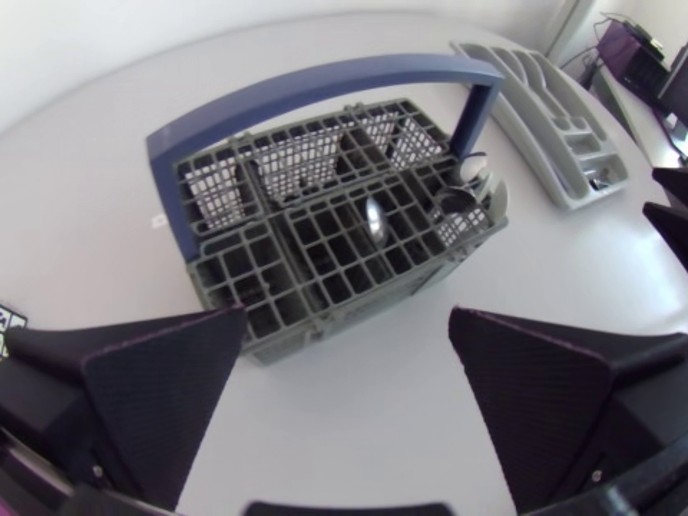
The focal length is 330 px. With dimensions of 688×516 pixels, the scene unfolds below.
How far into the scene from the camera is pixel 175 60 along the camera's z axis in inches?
17.14

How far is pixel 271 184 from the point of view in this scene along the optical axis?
0.715 feet

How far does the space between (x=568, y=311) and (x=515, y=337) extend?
1.185ft

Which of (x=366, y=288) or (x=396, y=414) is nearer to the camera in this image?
(x=366, y=288)

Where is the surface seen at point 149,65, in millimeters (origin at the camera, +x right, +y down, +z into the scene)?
(-350, -335, 427)

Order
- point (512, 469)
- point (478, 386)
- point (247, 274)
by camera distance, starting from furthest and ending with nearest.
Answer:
point (247, 274)
point (478, 386)
point (512, 469)

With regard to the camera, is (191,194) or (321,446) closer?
(191,194)

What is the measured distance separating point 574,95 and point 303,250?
688 millimetres

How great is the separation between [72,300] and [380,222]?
335 millimetres

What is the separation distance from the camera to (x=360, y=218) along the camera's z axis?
0.209 meters

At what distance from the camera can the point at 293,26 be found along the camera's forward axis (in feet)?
1.683

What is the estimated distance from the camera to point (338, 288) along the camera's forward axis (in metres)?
0.195

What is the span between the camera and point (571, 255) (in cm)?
37.2

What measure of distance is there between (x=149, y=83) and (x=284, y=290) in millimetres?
466

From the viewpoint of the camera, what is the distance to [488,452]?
26.1 cm

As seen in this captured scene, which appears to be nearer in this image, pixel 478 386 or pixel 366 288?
pixel 478 386

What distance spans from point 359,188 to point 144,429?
193mm

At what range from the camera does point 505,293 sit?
13.21 inches

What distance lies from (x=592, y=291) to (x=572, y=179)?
18.4 centimetres

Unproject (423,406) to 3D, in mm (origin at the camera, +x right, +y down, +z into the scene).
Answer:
(74, 140, 277)

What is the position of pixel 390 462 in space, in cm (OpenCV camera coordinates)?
(4.1, 18.7, 25.2)

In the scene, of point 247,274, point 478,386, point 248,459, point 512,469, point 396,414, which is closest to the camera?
point 512,469

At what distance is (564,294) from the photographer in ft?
1.131
